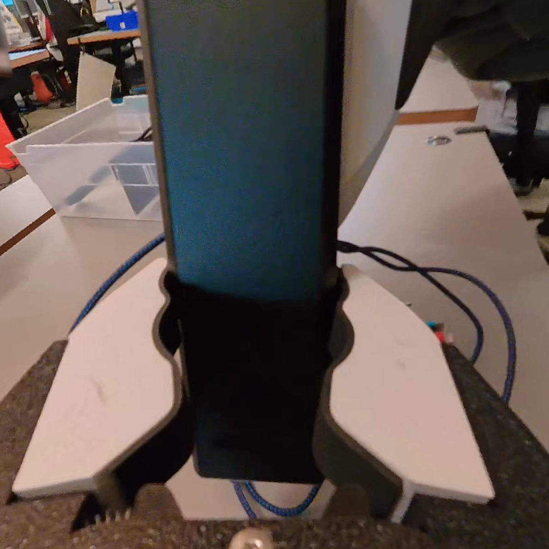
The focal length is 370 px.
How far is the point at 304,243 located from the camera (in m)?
0.103

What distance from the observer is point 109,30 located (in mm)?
3082

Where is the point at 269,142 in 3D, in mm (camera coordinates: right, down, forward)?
(-2, -33, 96)

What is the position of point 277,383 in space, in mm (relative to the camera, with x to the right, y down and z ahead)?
(0, 35, 116)

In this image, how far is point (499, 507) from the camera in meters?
0.058

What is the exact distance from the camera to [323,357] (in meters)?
0.114

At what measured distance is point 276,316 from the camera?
0.361 ft

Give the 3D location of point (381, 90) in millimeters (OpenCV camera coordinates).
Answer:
(32, -56, 120)

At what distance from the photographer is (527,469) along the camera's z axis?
6.3 centimetres

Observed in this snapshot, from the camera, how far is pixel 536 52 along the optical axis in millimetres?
224

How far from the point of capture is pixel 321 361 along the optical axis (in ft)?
0.372

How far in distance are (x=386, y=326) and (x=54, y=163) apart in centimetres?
47.9

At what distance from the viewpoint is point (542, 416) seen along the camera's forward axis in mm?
222
